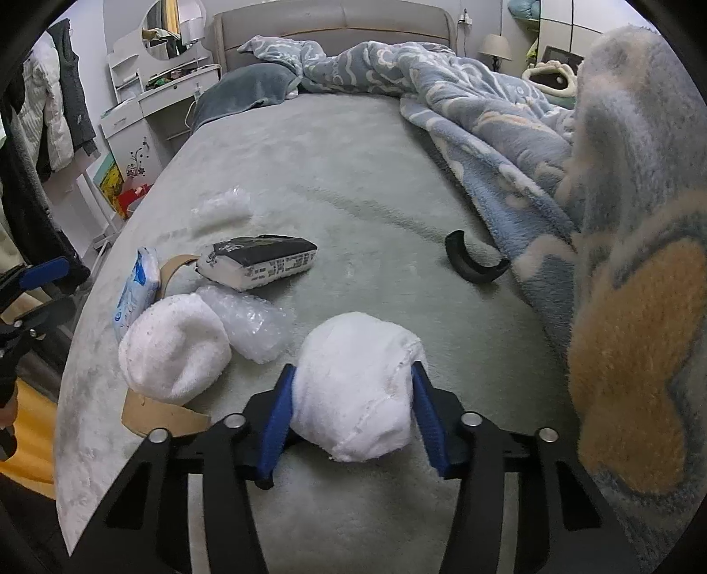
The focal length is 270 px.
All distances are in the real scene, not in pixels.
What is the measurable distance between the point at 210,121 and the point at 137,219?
63.2 centimetres

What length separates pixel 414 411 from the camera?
9.6 cm

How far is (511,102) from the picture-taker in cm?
51.4

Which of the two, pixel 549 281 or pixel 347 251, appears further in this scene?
pixel 347 251

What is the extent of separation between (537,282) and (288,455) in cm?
19.1

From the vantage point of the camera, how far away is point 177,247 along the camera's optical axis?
232mm

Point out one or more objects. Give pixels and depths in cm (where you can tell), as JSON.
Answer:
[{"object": "black-and-white packet", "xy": [260, 260], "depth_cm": 15.2}, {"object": "blue patterned blanket", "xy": [619, 265]}]

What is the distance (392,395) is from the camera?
3.79 inches

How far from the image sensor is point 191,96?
1.02 m

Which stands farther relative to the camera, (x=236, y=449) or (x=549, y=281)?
(x=549, y=281)

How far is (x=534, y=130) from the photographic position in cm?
19.2

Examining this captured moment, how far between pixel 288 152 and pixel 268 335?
338 mm

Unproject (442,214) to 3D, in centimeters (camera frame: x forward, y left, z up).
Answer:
(23.7, -8.4, 7.8)

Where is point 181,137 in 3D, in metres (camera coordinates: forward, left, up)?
(1.295, 1.131, 1.057)

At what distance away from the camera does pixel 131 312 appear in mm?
135

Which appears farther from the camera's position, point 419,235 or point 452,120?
point 452,120

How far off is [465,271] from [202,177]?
0.38 m

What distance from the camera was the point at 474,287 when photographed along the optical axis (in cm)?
18.1
